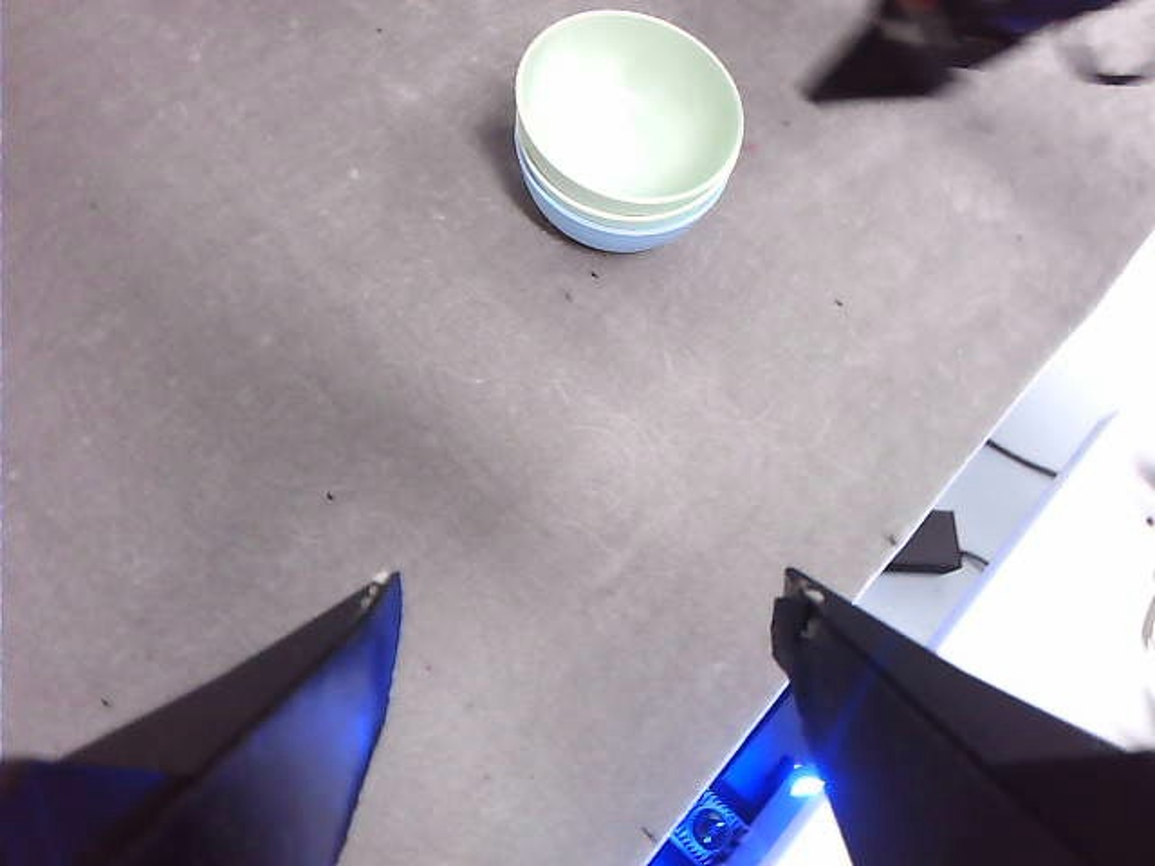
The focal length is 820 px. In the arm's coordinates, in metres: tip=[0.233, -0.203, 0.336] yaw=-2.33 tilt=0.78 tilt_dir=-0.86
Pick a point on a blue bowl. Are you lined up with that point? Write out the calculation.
Blue bowl: at (607, 239)
Where the gripper would land if lowered vertically: (533, 738)
Error right in the image ≈ 0.039 m
Error up in the image ≈ 0.293 m
Image right, in the arm's axes = (cos(yaw), sin(yaw)) = (cos(-2.33), sin(-2.33)) = (-0.688, -0.725)
Image up, in the arm's axes = (-sin(yaw), cos(yaw)) = (0.725, -0.688)
Move = error right × image right + error up × image up = 0.039 × (-0.688, -0.725) + 0.293 × (0.725, -0.688) = (0.186, -0.230) m
Target = tip + move = (0.233, -0.203) + (0.186, -0.230) = (0.419, -0.433) m
Distance to move = √(0.186² + (-0.230)²) = 0.296 m
Lined up (within 0.02 m)? 0.296 ≥ 0.02, so no
